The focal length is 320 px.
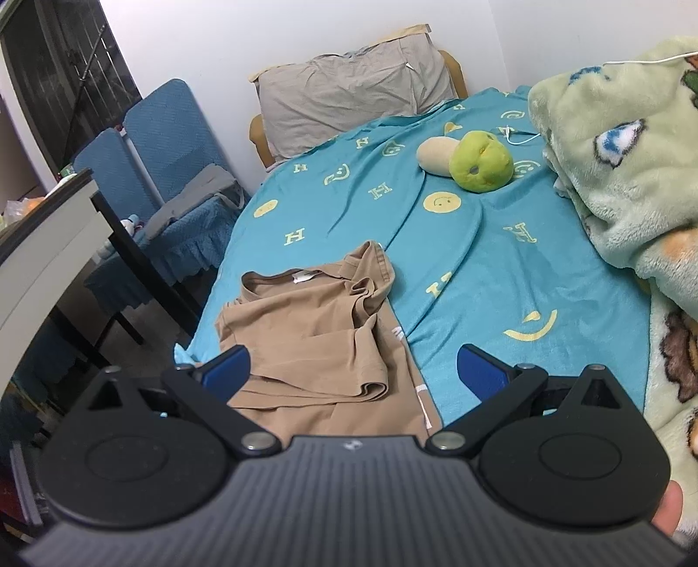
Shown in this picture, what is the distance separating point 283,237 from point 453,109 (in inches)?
27.60

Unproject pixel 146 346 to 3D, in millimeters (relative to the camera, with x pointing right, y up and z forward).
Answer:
(-972, -356, 1259)

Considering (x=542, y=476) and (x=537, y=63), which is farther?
(x=537, y=63)

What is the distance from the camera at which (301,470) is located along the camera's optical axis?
47 millimetres

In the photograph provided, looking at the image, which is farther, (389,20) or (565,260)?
(389,20)

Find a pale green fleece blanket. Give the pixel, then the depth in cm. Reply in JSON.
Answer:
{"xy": [620, 166], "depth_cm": 23.2}

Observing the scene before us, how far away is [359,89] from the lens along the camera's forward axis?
0.95 m

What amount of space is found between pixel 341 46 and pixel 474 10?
1.917ft

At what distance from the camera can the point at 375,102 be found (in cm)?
96.5

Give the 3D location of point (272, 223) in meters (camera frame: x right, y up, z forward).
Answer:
(-0.184, 0.105, 0.705)

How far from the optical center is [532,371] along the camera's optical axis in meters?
0.08

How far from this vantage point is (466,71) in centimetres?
109.7

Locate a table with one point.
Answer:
[48,227]

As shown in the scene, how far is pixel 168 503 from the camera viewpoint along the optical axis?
3.4cm

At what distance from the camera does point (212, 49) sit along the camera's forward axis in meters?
1.00

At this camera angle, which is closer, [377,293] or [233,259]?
[377,293]

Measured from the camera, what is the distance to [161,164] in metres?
1.21

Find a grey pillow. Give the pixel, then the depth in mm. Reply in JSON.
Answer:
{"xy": [354, 87], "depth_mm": 951}

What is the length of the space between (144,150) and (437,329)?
145.8cm

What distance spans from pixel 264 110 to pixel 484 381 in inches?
45.73
